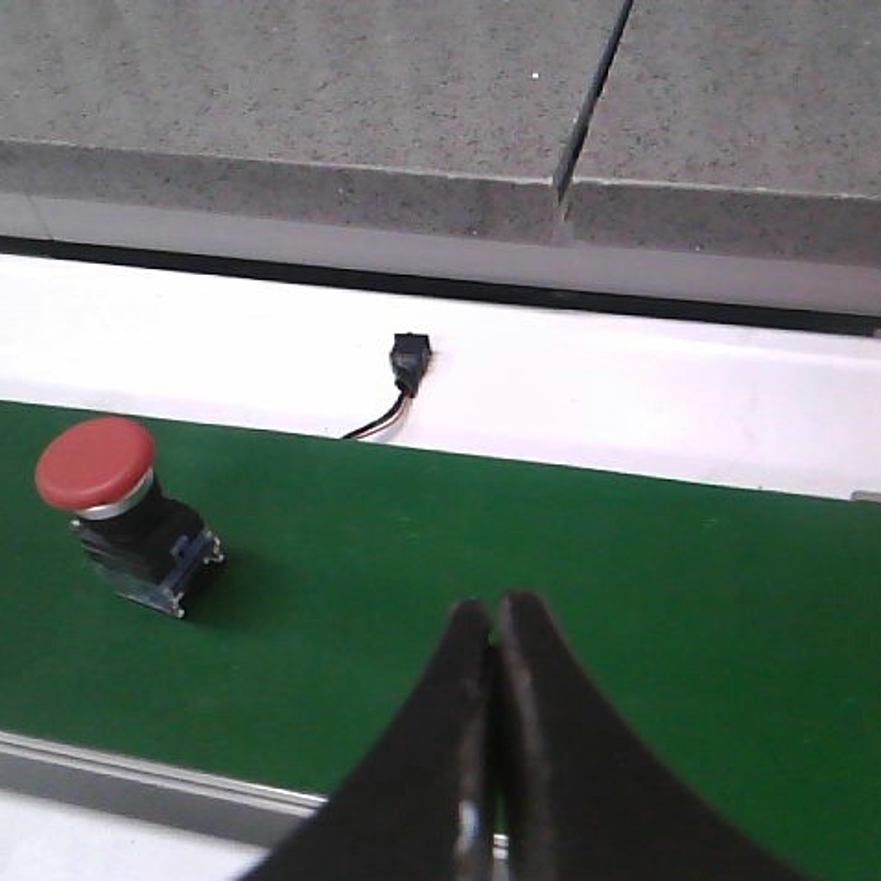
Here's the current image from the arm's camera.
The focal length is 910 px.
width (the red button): 3.7 centimeters
